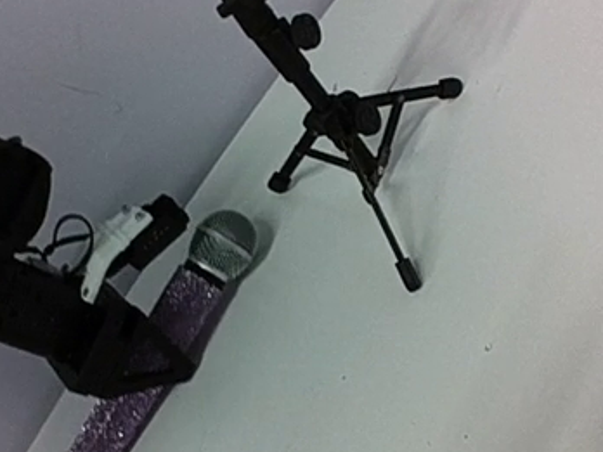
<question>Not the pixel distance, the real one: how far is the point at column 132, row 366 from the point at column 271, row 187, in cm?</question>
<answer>The distance separating the point at column 132, row 366 and the point at column 271, row 187 is roughly 19.5 centimeters.</answer>
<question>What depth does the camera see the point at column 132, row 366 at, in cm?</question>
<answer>The point at column 132, row 366 is at a depth of 39.7 centimeters.</answer>
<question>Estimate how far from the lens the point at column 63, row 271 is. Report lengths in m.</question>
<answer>The point at column 63, row 271 lies at roughly 0.382 meters from the camera.</answer>
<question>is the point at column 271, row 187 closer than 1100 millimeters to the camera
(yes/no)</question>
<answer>Yes</answer>
